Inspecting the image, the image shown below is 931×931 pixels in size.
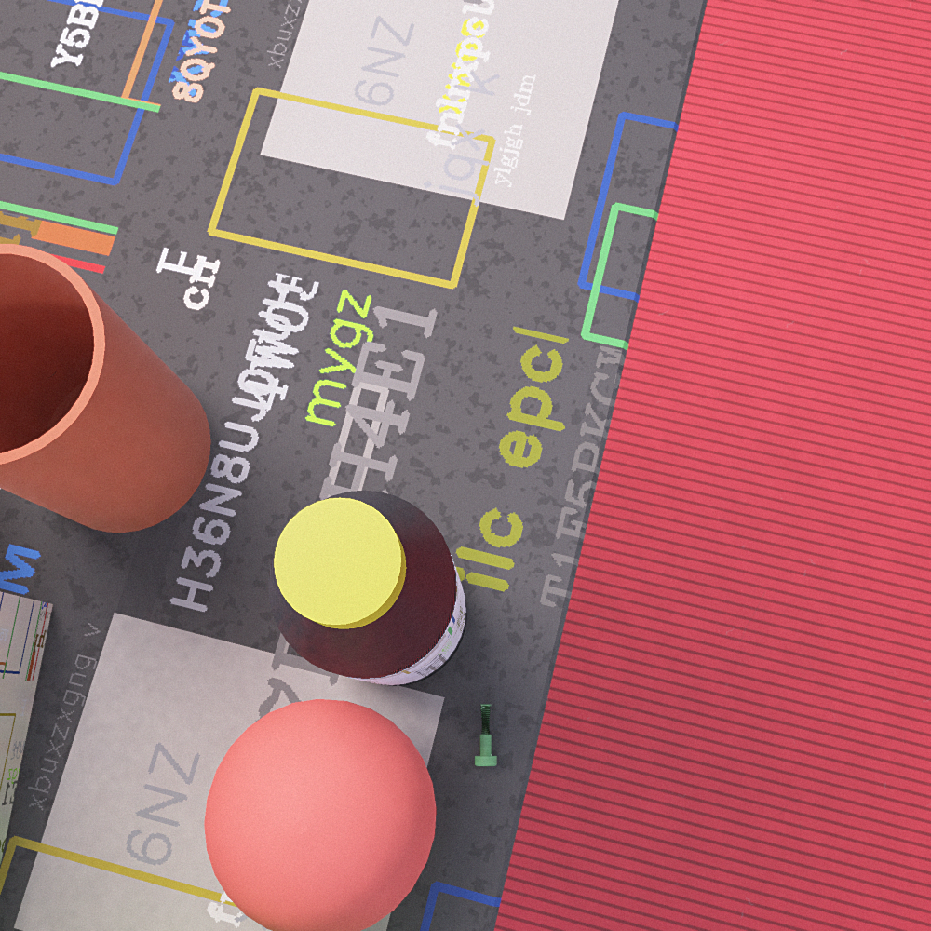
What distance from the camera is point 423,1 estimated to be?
1.463 feet

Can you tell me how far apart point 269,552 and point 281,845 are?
0.394ft

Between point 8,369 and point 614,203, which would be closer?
point 8,369

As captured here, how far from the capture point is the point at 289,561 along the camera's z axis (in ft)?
0.83

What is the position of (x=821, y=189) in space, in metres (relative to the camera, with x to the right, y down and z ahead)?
(0.464, -0.360, 1.411)

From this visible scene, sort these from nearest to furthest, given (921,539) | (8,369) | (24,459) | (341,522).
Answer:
(341,522), (24,459), (8,369), (921,539)

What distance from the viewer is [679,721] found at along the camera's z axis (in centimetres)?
126.8

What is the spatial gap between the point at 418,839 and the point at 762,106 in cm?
132.8

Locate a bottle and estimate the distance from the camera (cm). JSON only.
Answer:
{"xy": [368, 589], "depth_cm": 25.2}

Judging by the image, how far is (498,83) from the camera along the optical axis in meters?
0.44

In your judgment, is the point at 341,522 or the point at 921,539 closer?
the point at 341,522

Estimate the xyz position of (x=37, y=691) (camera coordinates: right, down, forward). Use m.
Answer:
(-0.154, 0.081, 0.389)

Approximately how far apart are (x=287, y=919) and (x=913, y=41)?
1490 mm

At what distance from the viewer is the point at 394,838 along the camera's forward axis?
31.5cm

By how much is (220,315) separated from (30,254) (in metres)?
0.12

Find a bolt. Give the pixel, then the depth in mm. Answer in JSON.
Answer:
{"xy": [485, 741], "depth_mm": 374}

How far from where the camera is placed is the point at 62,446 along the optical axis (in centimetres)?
30.1

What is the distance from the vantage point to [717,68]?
145.6cm

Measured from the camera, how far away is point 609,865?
123.6 centimetres
